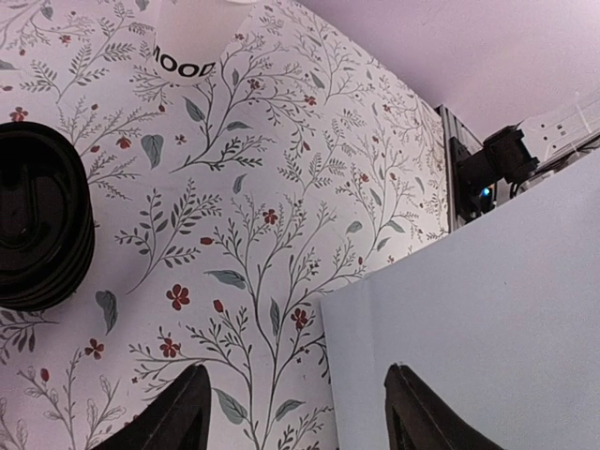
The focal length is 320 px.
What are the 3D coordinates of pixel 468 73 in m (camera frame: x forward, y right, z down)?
(0.561, 0.362, -0.311)

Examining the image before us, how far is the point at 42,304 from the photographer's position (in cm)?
12.9

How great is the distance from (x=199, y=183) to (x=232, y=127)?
2.93 inches

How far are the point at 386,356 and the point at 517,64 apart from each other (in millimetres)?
658

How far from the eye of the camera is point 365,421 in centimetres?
19.5

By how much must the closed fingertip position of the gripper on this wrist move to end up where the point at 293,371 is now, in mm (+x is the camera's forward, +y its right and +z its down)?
(130, -3, 62)

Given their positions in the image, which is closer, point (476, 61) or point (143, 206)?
point (143, 206)

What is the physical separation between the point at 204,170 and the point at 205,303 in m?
0.109

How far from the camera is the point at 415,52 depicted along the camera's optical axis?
22.15 inches

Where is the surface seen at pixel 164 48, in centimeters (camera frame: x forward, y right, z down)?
(23.8, -11.7, -15.2)

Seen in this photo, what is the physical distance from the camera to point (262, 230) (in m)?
0.262

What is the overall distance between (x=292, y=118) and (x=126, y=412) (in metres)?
0.314

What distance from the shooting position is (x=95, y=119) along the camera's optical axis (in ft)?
0.717

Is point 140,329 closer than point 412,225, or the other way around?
point 140,329

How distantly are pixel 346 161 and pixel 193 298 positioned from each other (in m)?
0.230

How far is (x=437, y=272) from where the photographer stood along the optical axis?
0.166 m

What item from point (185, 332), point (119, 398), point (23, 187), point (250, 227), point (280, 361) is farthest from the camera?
point (250, 227)

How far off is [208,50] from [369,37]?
0.446 m

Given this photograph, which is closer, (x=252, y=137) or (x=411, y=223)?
(x=252, y=137)

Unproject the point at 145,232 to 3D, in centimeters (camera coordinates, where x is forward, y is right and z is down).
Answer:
(20.9, -10.7, 0.8)

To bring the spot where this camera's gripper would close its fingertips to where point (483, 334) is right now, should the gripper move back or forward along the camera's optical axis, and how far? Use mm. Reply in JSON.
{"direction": "forward", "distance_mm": 39}

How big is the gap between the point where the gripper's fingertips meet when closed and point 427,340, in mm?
101

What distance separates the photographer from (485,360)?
127 mm

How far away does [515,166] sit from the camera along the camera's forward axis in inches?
16.10

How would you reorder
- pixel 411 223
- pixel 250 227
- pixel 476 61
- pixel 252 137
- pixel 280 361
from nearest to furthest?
pixel 280 361 → pixel 250 227 → pixel 252 137 → pixel 411 223 → pixel 476 61

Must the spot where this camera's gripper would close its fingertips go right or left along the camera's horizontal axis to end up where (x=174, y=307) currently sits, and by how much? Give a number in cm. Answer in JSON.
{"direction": "left", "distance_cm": 8.3}

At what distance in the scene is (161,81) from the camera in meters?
0.269
